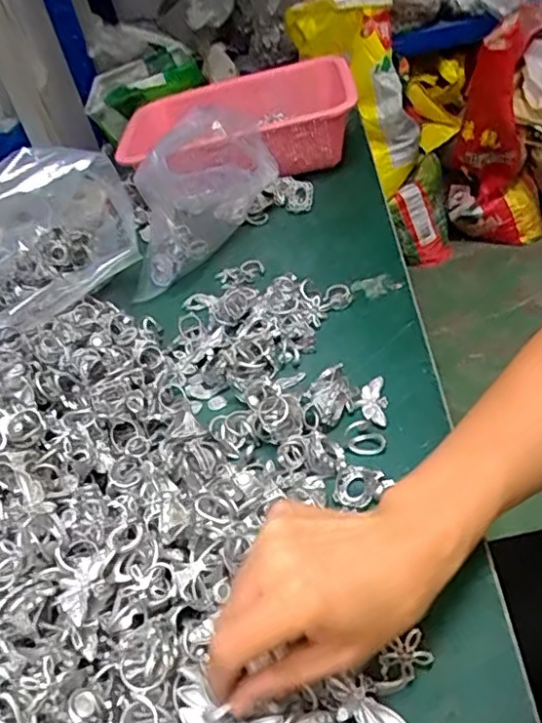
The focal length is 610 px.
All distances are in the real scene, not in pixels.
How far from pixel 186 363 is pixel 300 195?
0.288m

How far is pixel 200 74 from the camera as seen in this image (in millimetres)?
1914

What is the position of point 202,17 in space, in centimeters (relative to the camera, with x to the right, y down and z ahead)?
(-20.0, -99.9, 178.9)

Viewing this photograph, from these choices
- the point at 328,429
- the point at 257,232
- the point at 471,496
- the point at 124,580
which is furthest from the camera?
the point at 257,232

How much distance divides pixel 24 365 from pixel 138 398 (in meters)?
0.092

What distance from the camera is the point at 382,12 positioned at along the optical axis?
163.0 cm

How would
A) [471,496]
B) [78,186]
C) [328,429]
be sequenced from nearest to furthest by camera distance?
[471,496]
[328,429]
[78,186]

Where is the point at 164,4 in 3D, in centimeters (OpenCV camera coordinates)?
(-32.6, -108.9, 188.2)

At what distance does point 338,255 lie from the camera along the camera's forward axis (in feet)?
2.056

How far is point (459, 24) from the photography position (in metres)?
1.819

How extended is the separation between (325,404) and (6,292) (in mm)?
374

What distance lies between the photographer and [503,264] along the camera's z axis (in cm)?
181.4

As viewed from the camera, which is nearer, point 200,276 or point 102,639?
point 102,639

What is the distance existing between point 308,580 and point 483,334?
1482 mm

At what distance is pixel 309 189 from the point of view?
716 mm

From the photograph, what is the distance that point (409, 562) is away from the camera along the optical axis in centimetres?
27.9

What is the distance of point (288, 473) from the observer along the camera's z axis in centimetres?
42.4

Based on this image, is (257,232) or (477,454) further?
(257,232)

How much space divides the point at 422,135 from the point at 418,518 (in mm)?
1746

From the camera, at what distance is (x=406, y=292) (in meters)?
0.562

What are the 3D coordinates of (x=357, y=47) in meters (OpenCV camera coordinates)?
(0.226, -0.824, 1.622)

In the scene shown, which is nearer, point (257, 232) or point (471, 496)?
point (471, 496)

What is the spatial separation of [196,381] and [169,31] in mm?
1681
